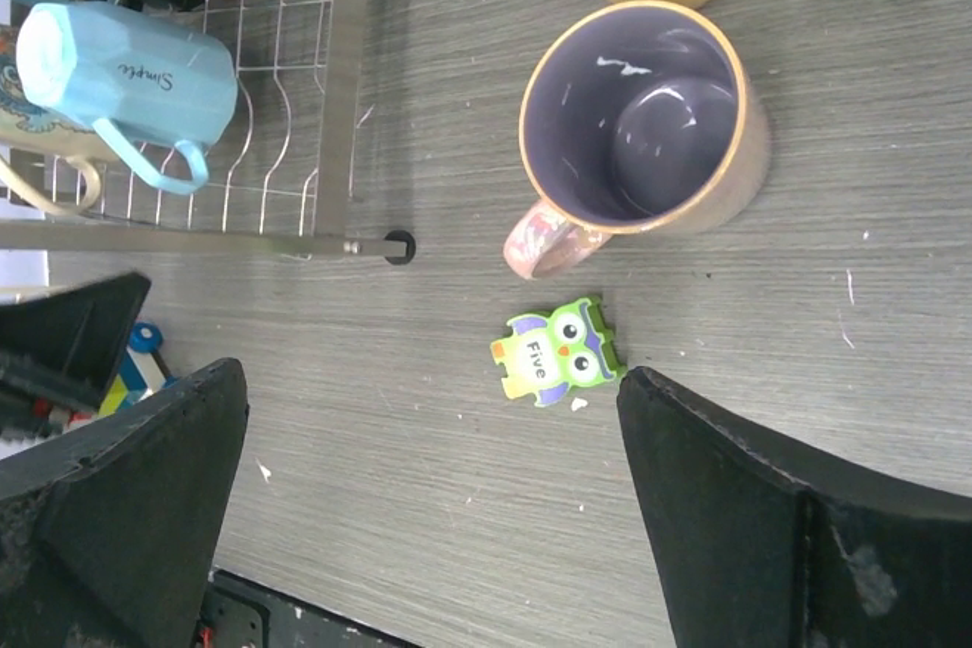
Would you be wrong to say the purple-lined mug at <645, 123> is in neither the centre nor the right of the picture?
yes
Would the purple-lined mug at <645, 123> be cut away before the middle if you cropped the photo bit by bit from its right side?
yes
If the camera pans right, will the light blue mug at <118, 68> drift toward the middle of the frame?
no
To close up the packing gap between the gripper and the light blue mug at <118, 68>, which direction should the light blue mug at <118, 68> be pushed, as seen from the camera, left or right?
right
